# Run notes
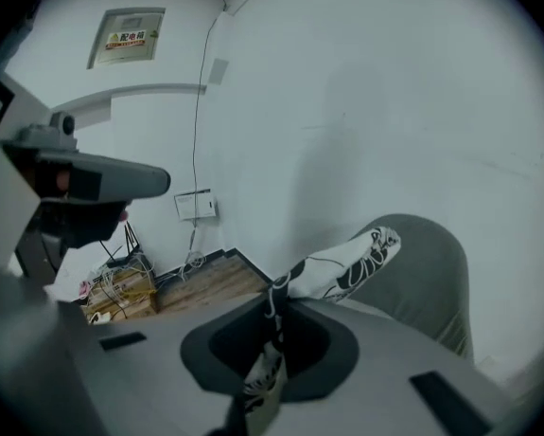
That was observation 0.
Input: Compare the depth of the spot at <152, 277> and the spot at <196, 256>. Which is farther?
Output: The spot at <196, 256>.
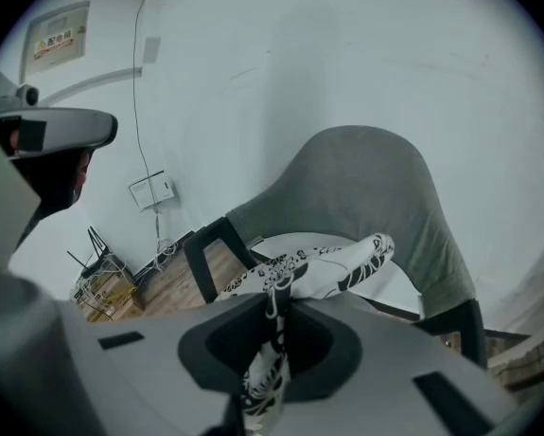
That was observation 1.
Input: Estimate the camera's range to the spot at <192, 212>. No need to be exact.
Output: 1.12 meters.
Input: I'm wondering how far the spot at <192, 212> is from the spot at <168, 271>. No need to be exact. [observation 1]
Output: 0.52 meters.
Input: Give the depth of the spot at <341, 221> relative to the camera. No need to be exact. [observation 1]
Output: 0.33 meters.
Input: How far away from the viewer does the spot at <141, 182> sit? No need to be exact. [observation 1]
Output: 0.80 meters.
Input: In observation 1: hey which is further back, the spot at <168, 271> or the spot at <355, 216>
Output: The spot at <168, 271>.
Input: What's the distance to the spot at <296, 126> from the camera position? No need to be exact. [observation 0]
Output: 0.52 meters.
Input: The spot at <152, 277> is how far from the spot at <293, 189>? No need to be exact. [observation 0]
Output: 1.14 meters.
